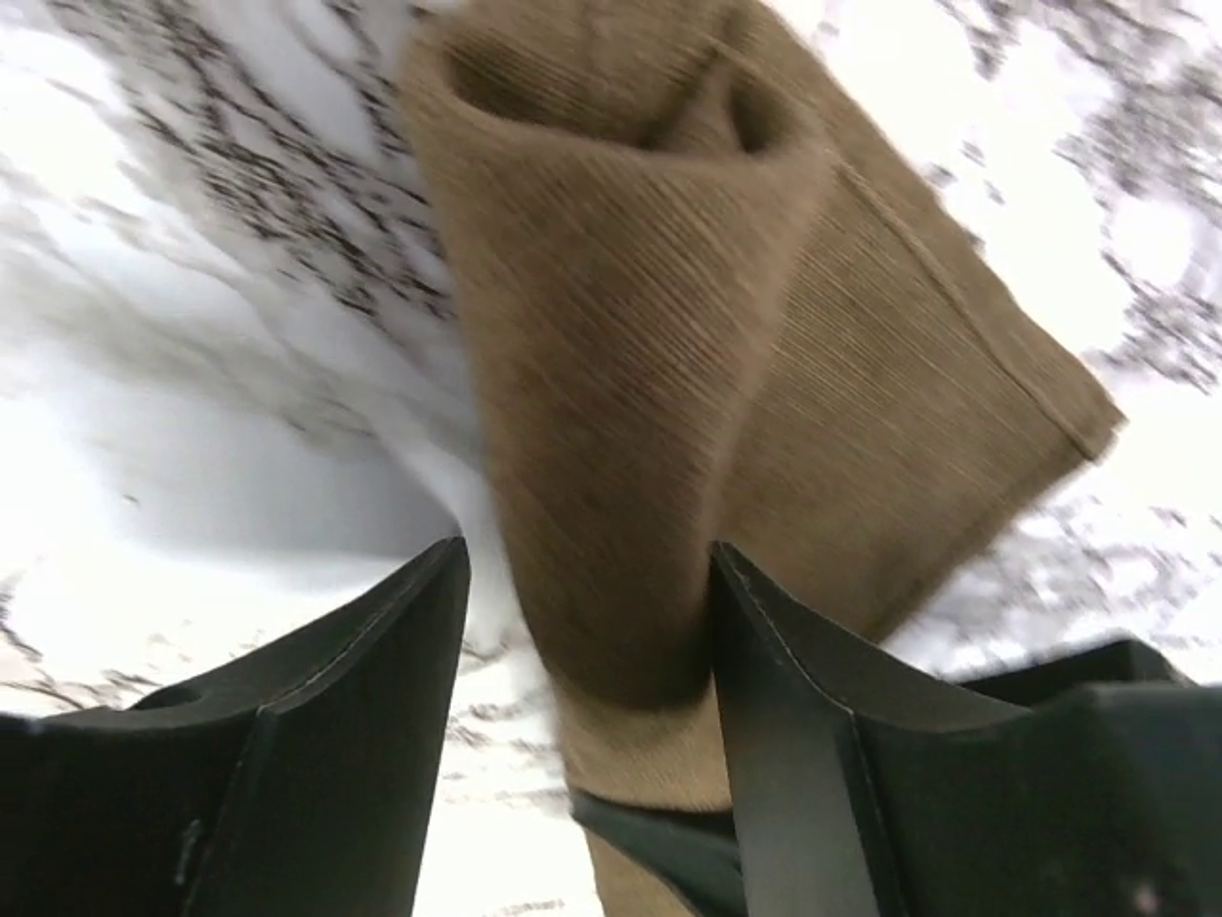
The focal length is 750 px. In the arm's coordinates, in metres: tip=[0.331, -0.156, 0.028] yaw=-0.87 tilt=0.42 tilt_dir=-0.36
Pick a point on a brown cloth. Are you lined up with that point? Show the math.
Brown cloth: pixel (888, 434)
Spot straight below the gripper: (584, 561)
Gap right in the picture ≈ 0.078 m
Gap up in the picture ≈ 0.005 m
Picture right, in the arm's axes = (cos(yaw), sin(yaw)) = (cos(-0.87), sin(-0.87)) = (0.645, -0.764)
Picture up, in the arm's axes = (-sin(yaw), cos(yaw)) = (0.764, 0.645)
Move = gap right × picture right + gap up × picture up = 0.078 × (0.645, -0.764) + 0.005 × (0.764, 0.645) = (0.054, -0.056) m
Goal = tip + move = (0.331, -0.156) + (0.054, -0.056) = (0.385, -0.212) m
Distance to move = √(0.054² + (-0.056)²) = 0.078 m
Lined up (within 0.02 m)? 0.078 ≥ 0.02, so no
